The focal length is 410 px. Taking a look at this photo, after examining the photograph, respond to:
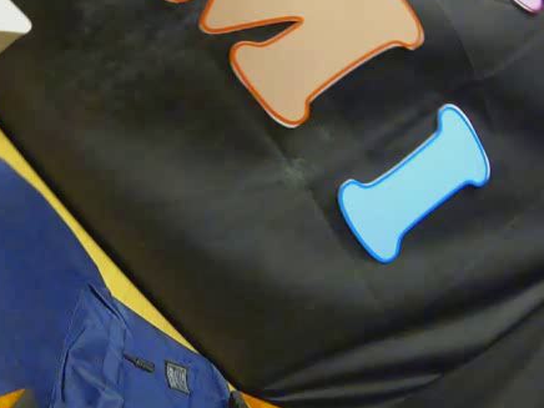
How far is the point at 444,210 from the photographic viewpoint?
65.5cm

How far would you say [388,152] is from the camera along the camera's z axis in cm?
60.5

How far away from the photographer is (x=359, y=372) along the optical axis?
2.336 ft

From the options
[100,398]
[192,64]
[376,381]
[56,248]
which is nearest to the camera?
[100,398]

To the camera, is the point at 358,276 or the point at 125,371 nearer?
the point at 125,371

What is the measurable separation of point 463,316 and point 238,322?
1.525ft

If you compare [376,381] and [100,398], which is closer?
[100,398]

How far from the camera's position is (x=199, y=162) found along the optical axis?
1.843ft

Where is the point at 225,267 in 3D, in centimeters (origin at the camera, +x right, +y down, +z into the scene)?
(-7.0, 11.2, 60.9)

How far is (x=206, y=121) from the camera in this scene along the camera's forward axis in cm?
54.8

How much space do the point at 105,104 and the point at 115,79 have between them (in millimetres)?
44

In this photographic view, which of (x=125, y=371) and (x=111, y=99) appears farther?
(x=111, y=99)

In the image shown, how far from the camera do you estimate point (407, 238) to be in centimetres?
65.2

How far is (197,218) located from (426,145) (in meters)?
0.391

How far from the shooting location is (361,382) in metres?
0.723

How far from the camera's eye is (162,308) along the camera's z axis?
61.8 centimetres

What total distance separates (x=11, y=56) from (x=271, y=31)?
394mm

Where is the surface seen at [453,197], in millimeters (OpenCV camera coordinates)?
(324, -17, 653)

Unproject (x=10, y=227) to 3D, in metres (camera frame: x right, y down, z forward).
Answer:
(-0.193, 0.018, 0.251)

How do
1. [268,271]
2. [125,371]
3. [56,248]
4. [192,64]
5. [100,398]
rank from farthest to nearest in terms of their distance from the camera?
1. [268,271]
2. [192,64]
3. [56,248]
4. [125,371]
5. [100,398]

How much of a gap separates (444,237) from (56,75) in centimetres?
70.0

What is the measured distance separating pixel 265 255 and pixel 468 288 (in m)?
0.429

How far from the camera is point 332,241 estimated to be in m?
0.626
